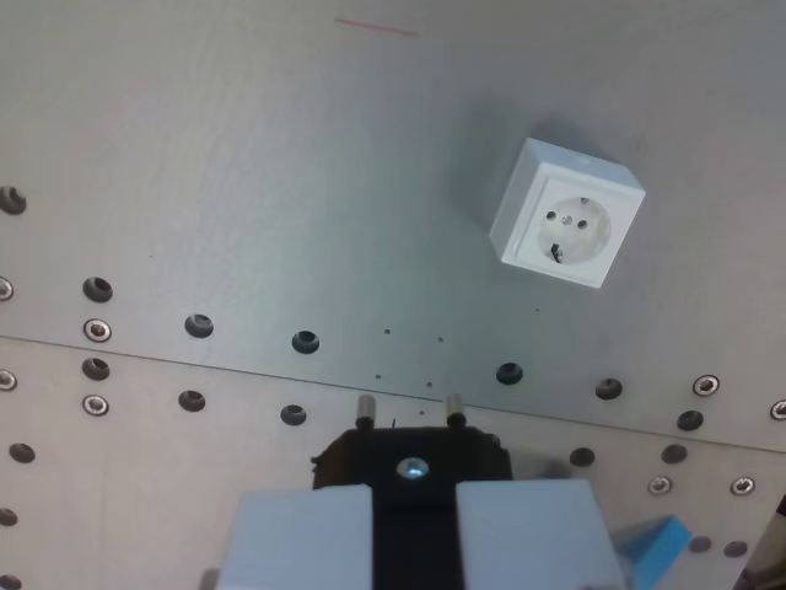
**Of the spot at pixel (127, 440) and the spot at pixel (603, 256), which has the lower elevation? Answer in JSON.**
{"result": "spot at pixel (127, 440)"}

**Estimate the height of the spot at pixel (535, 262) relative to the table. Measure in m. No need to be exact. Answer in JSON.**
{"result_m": 0.05}

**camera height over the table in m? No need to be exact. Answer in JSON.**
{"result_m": 0.43}

